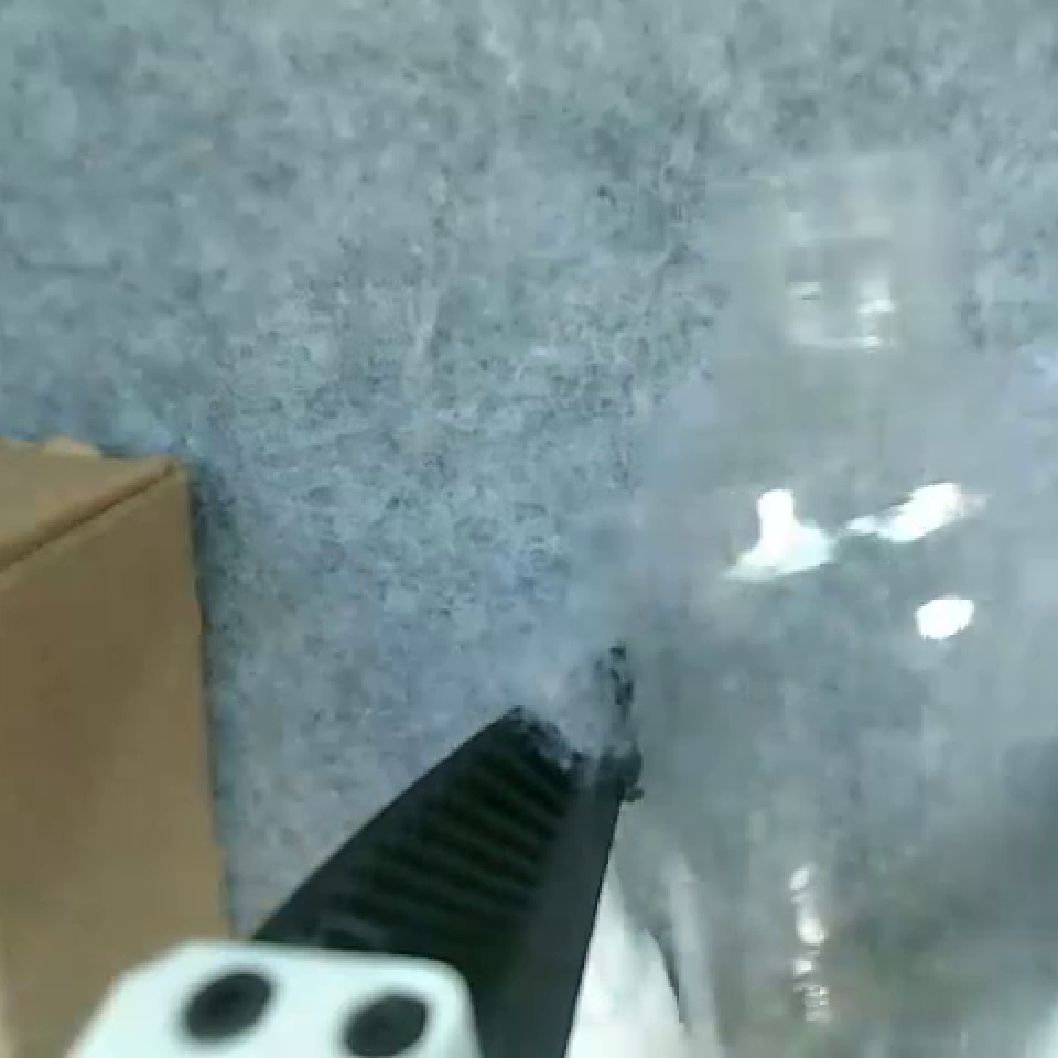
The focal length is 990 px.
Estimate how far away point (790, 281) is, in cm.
10.1
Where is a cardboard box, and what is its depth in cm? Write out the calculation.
Pixel: (98, 869)
Endpoints: (99, 459), (99, 999)
Span in pixels = 999 - 459 = 540 px
Physical span ≈ 5.4 cm
Distance = focal length · physical span / span in pixels = 990 · 5.4 / 540 = 9.9 cm
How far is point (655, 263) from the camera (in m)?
0.10
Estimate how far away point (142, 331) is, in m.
0.11
